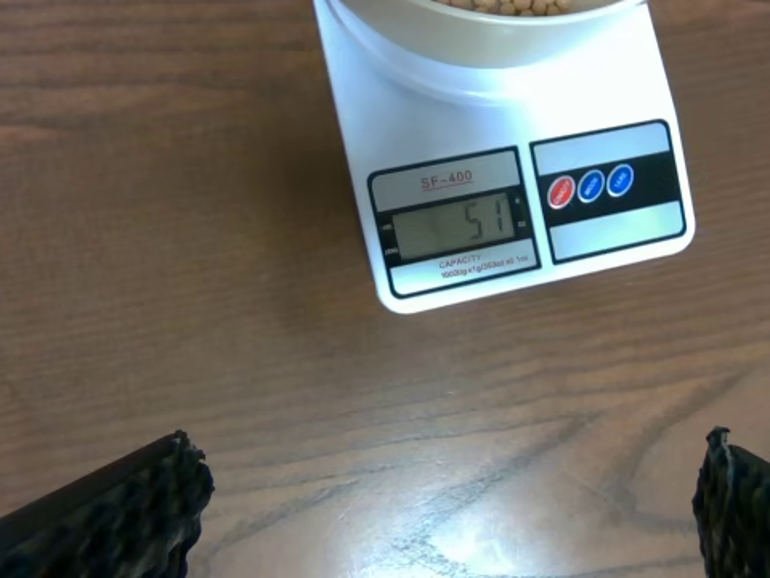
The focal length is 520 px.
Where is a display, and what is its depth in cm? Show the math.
Pixel: (464, 223)
Opposite edges: (397, 237), (510, 215)
Size in the image = √((510 - 397)² + (237 - 215)²) = 115 px
Real size ≈ 5.0 cm
Depth = focal length × real size / size in the image = 520 × 5.0 / 115 = 22.6 cm
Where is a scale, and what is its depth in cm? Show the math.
Pixel: (518, 170)
Opposite edges: (349, 159), (667, 91)
Size in the image = √((667 - 349)² + (159 - 91)²) = 325 px
Real size ≈ 14.8 cm
Depth = focal length × real size / size in the image = 520 × 14.8 / 325 = 23.7 cm
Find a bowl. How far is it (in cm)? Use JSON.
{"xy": [461, 37], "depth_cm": 16.4}
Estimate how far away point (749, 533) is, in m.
0.08
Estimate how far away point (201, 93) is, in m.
0.24
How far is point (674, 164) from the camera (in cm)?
23.9
